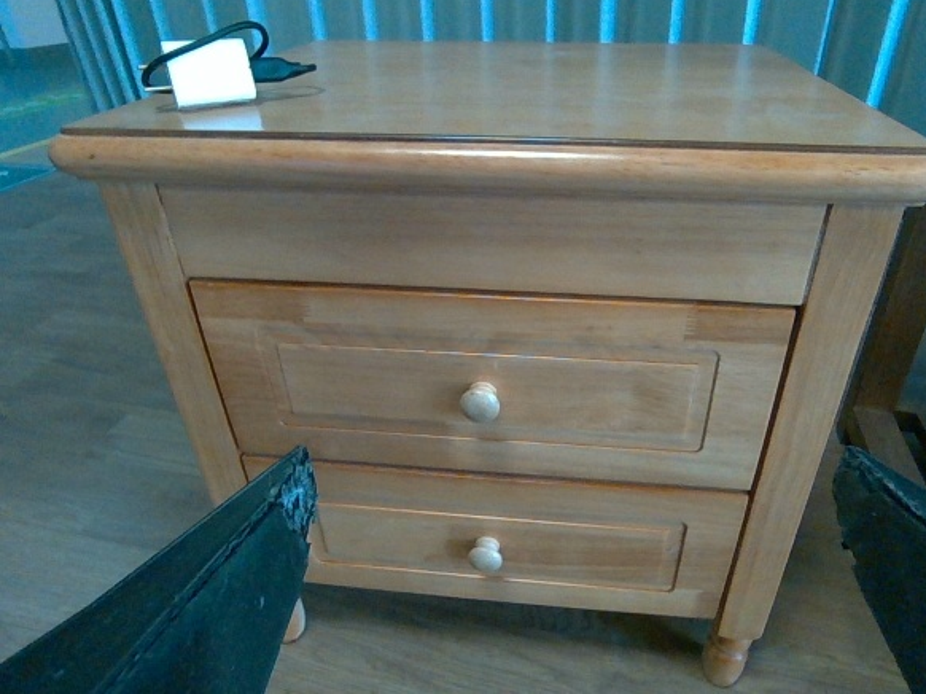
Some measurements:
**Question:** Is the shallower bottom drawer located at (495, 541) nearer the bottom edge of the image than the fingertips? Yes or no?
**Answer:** Yes.

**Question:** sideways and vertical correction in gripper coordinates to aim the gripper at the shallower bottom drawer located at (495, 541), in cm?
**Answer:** To line the gripper up with the shallower bottom drawer located at (495, 541) in its own frame, it should move 2.0 cm to the left and 32.6 cm down.

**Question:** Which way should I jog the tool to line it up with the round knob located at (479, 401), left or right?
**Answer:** Measured against the claw, the round knob located at (479, 401) lies left.

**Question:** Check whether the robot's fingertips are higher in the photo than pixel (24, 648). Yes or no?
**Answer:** Yes.

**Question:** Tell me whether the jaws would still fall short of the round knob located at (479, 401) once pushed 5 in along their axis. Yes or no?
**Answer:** yes

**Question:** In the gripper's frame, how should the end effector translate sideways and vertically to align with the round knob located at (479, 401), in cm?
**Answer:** To line the gripper up with the round knob located at (479, 401) in its own frame, it should move 2.8 cm to the left and 17.3 cm down.

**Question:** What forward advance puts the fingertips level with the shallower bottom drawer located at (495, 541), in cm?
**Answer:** The approach-axis offset between the TCP and the shallower bottom drawer located at (495, 541) is 26.3 cm.

